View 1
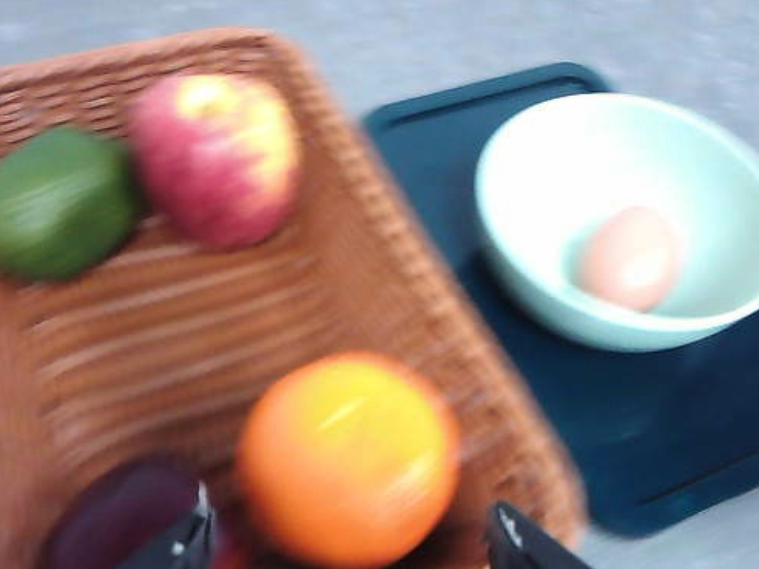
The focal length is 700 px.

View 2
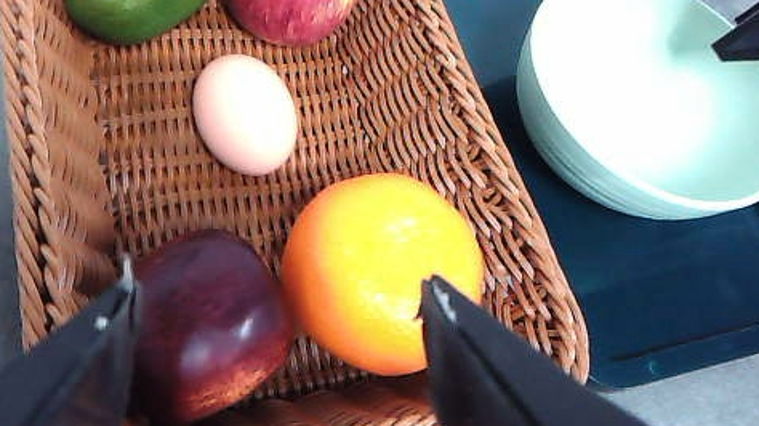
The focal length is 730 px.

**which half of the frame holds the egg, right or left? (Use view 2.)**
left

